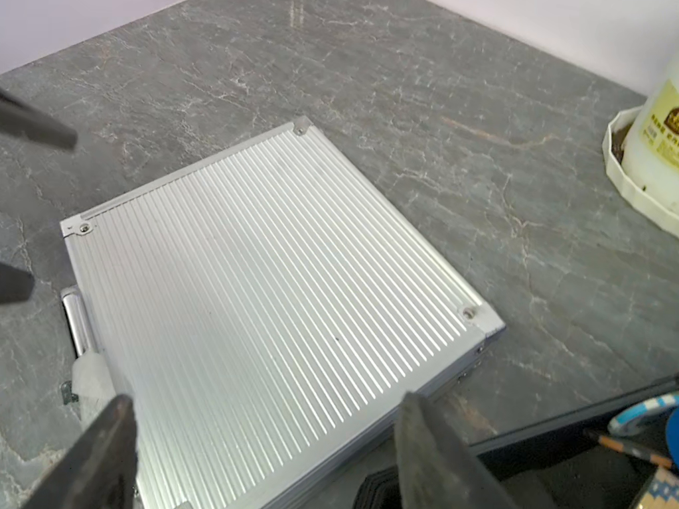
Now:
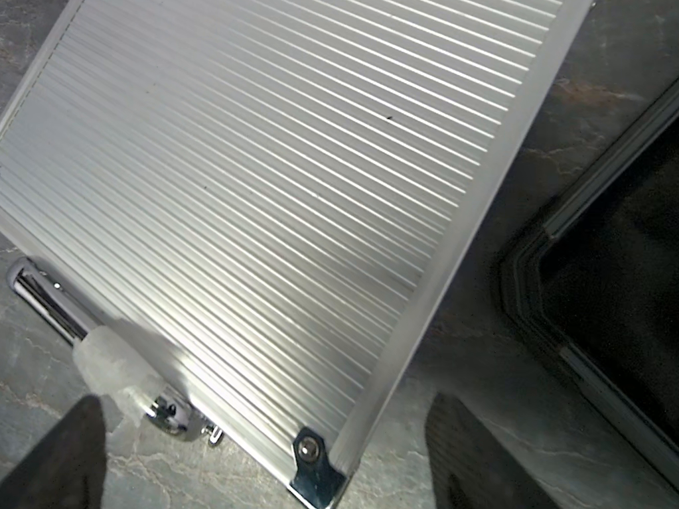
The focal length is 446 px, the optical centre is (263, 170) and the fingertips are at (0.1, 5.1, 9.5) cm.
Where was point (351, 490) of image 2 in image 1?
out of view
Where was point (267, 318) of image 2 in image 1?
[202, 414]
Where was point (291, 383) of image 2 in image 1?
[195, 465]
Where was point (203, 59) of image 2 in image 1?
[249, 241]
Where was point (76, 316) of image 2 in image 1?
[88, 341]
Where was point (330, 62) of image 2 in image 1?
[319, 287]
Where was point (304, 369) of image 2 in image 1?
[208, 462]
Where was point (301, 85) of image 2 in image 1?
[296, 289]
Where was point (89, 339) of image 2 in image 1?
[88, 357]
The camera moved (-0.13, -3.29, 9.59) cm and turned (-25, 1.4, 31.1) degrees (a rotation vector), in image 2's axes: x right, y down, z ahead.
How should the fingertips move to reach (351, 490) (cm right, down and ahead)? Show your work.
In image 1: out of view, so can't triangulate
Depth ≈ 19.3 cm
Right of the camera ≈ 3.8 cm
Down from the camera ≈ 13.0 cm
From the fingertips = (right, down, depth) − fingertips = (3.8, 13.0, 19.3) − (0.1, 5.1, 9.5) = (3.7, 7.9, 9.8) cm
Would the fingertips close on that exact spot? no
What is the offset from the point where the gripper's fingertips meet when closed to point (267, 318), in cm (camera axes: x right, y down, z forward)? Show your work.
In image 1: (202, 414)
Lens distortion: small
Without the rotation = (202, 414) rotated by (25, -1.4, -31.1) degrees = (270, 206)
Parallax in y = 206 − 318 = -112 px
Pixels from centre = 206 − 170 = 36 px
Depth = (focal length × move down − pixels from centre × move ahead) / parallax = (446 × (-3.29) − 36 × 9.59) / (-112) = (-1467.34 − 345.24) / (-112) = -1812.58 / (-112) = 16.2 cm
Right of the camera ≈ 0.1 cm
Down from the camera ≈ 5.0 cm
From the fingertips = (right, down, depth) − fingertips = (0.1, 5.0, 16.2) − (0.1, 5.1, 9.5) = (0.0, -0.1, 6.7) cm
Would the fingertips close on that exact spot? no
